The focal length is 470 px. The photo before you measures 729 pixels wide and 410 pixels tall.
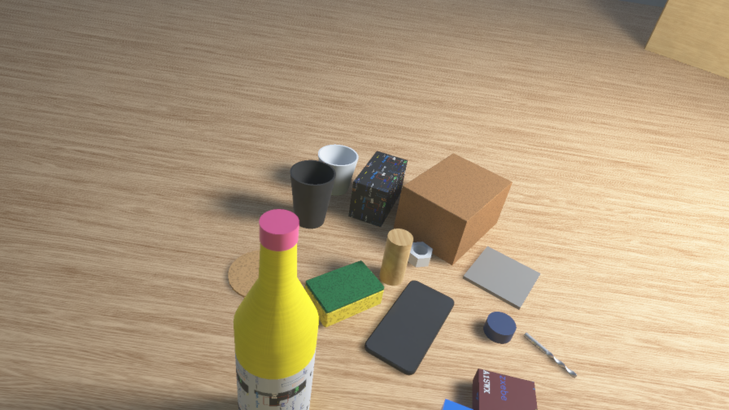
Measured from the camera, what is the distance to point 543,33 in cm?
204.1

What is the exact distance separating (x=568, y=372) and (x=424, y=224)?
30.3 centimetres

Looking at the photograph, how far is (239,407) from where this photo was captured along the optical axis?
1.575 feet

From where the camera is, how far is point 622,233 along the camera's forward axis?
0.93 m

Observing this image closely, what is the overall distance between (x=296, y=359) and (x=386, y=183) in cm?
45.2

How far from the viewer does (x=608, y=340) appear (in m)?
0.70

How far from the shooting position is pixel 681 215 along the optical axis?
3.300 ft

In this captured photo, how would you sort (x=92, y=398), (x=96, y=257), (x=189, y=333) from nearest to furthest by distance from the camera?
(x=92, y=398) → (x=189, y=333) → (x=96, y=257)

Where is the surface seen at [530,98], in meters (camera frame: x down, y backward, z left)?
(-0.325, -1.429, -0.503)

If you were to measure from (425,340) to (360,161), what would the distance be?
1.540 feet

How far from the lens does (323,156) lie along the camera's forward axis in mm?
899

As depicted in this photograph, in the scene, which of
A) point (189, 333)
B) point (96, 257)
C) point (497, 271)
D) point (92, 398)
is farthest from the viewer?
point (497, 271)

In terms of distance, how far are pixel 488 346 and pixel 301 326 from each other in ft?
1.18

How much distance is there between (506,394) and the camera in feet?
1.89

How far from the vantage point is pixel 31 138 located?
0.92 meters

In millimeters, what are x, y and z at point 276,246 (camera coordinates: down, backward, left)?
(31, -352, 66)

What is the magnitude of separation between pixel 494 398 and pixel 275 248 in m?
0.37

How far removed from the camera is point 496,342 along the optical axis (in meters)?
0.67

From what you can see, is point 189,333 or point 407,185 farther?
point 407,185

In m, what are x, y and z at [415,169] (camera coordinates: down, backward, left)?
(-0.076, -1.015, -0.110)

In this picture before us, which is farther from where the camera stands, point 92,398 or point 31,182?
point 31,182

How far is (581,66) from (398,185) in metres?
1.24

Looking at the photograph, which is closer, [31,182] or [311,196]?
[311,196]
